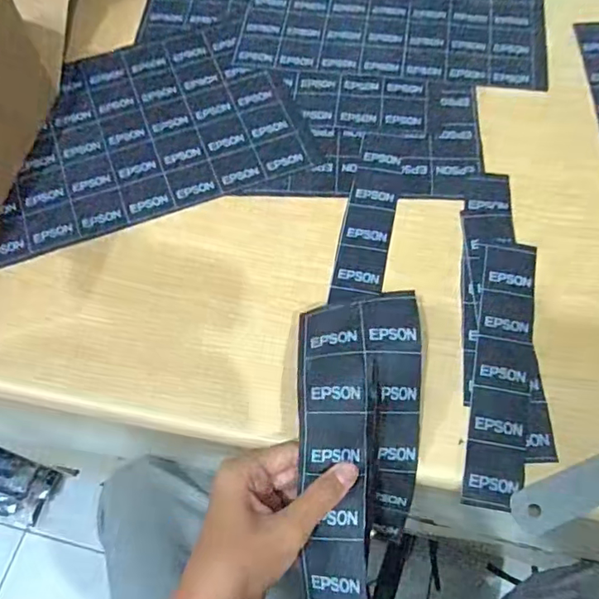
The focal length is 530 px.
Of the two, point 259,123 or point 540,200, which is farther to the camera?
point 259,123

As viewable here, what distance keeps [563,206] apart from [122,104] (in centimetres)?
40.1

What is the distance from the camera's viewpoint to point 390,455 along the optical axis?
0.336 meters

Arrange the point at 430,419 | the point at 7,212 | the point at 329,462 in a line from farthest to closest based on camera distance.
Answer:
the point at 7,212
the point at 430,419
the point at 329,462

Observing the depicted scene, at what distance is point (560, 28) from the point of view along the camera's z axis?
0.547 meters

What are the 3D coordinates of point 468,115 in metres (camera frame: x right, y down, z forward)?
(0.153, -0.161, 0.497)

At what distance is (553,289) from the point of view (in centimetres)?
40.7

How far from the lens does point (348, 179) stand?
0.468 metres

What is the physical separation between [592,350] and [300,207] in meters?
0.253

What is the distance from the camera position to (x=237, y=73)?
1.771 ft

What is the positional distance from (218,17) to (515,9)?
0.294m

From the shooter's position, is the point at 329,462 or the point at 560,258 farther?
the point at 560,258

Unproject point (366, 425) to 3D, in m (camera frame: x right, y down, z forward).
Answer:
(0.043, 0.083, 0.334)

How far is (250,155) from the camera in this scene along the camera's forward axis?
488 millimetres

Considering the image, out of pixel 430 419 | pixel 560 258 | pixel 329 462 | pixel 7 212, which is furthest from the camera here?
pixel 7 212

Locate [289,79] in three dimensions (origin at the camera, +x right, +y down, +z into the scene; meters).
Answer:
(-0.008, -0.201, 0.532)

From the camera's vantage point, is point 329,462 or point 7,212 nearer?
point 329,462

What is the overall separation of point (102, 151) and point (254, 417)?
283 millimetres

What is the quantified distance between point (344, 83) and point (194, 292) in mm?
250

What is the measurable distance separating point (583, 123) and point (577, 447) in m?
0.293

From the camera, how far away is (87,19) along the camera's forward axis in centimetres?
58.1

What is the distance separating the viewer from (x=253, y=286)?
42.0cm

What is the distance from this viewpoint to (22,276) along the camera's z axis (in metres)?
0.439
